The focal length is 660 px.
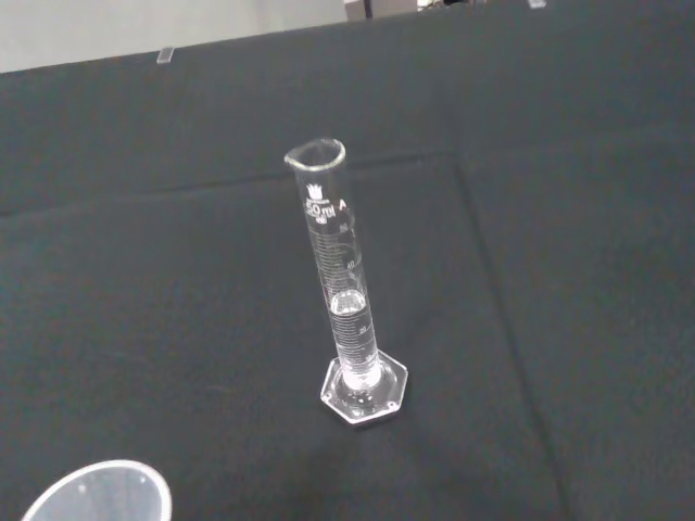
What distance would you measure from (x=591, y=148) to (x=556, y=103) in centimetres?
8.8

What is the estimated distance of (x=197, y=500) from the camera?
0.419 m

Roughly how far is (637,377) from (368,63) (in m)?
0.525

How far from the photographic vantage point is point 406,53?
32.52 inches

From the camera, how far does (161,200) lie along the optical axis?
26.19 inches

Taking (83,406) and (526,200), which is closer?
(83,406)

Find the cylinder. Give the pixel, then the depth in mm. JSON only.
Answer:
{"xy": [342, 305], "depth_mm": 395}

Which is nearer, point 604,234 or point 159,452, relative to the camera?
point 159,452

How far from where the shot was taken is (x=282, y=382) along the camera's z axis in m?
0.479

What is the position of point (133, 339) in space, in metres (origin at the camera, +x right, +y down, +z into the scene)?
(-0.173, 0.062, 0.530)

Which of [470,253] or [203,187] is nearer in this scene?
[470,253]

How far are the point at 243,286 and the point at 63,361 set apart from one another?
15.0 centimetres

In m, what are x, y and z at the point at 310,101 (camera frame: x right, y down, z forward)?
(-0.047, -0.187, 0.772)

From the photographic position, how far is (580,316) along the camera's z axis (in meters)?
0.487

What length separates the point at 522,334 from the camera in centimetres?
48.1

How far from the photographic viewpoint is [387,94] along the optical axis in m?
0.759

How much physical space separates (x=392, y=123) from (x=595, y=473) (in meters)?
0.433

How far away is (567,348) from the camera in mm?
467
